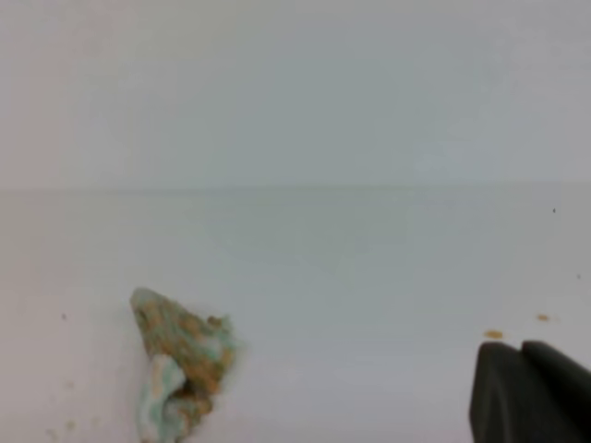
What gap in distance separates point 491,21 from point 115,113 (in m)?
0.370

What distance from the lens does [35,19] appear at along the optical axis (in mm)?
500

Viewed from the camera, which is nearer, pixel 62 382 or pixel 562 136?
pixel 62 382

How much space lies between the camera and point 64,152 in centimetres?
58.1

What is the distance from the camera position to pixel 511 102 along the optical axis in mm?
575

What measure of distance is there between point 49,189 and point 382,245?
0.353 m

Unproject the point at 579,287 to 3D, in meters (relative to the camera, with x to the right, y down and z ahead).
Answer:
(0.245, 0.041, 0.472)

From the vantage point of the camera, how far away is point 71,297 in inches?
17.57

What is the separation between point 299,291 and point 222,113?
0.696 feet

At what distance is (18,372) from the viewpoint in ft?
1.244

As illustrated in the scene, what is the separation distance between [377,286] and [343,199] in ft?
0.489

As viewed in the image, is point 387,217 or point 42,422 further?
point 387,217

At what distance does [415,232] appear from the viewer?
545mm

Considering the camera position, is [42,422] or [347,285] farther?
[347,285]

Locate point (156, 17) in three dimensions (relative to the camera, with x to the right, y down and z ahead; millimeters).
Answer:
(-115, -197, 503)

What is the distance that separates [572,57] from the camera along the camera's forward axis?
551mm

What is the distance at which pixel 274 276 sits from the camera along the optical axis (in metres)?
0.482

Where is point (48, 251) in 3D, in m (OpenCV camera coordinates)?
(-0.207, 0.012, 0.495)

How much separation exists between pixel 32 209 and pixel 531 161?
0.518m

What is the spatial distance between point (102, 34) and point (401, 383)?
15.58 inches

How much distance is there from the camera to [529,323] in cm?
43.6
